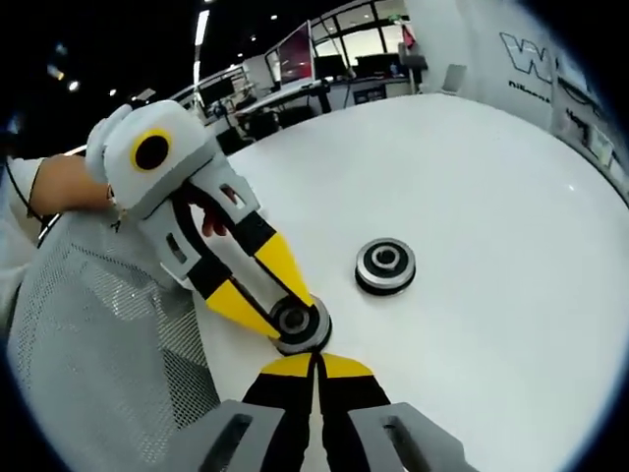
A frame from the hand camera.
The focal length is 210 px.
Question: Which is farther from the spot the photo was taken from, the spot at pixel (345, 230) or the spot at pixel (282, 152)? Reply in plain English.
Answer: Comparing the spot at pixel (345, 230) with the spot at pixel (282, 152), the object at greater depth is the spot at pixel (282, 152).

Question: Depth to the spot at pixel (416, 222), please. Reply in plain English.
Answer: The camera's distance to the spot at pixel (416, 222) comes out to 18 centimeters.

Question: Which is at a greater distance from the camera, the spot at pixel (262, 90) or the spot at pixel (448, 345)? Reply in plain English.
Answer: Of the spot at pixel (262, 90) and the spot at pixel (448, 345), the one sitting further away is the spot at pixel (262, 90).

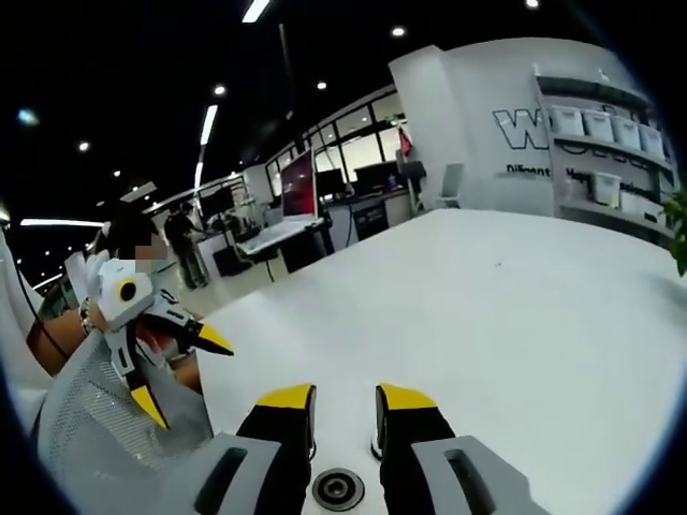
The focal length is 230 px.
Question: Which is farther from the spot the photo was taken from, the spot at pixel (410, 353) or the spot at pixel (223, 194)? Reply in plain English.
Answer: Comparing the spot at pixel (410, 353) with the spot at pixel (223, 194), the object at greater depth is the spot at pixel (223, 194).

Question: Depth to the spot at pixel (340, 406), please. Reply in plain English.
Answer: The camera's distance to the spot at pixel (340, 406) comes out to 22 centimeters.

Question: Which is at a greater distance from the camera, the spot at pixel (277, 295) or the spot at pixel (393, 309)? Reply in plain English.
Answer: Of the spot at pixel (277, 295) and the spot at pixel (393, 309), the one sitting further away is the spot at pixel (277, 295).

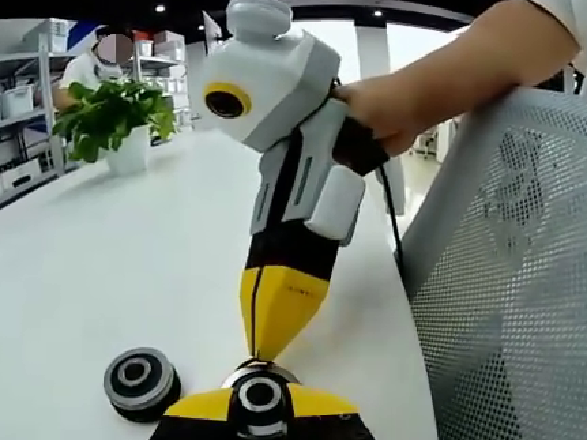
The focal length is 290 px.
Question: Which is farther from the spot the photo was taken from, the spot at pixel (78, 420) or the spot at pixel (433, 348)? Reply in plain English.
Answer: Comparing the spot at pixel (78, 420) with the spot at pixel (433, 348), the object at greater depth is the spot at pixel (433, 348).

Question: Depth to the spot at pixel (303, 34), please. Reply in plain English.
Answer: The camera's distance to the spot at pixel (303, 34) comes out to 14 centimeters.

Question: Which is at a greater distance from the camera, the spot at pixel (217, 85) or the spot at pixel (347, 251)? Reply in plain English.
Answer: Of the spot at pixel (217, 85) and the spot at pixel (347, 251), the one sitting further away is the spot at pixel (347, 251).

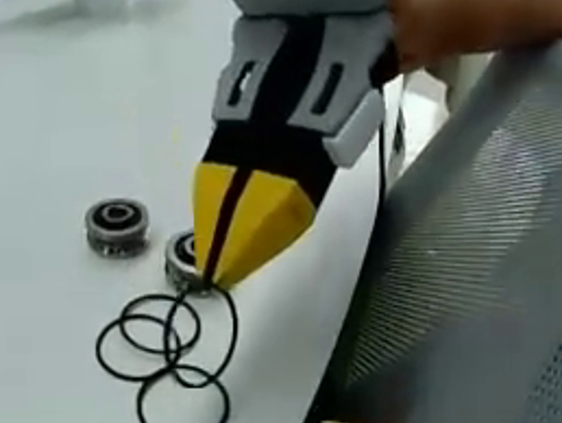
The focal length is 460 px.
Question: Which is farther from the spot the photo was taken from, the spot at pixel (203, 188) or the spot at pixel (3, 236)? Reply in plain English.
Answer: Comparing the spot at pixel (203, 188) with the spot at pixel (3, 236), the object at greater depth is the spot at pixel (3, 236).

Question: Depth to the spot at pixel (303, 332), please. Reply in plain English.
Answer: The camera's distance to the spot at pixel (303, 332) comes out to 25 centimeters.

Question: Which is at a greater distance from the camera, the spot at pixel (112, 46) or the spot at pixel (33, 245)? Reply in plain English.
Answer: Of the spot at pixel (112, 46) and the spot at pixel (33, 245), the one sitting further away is the spot at pixel (112, 46).

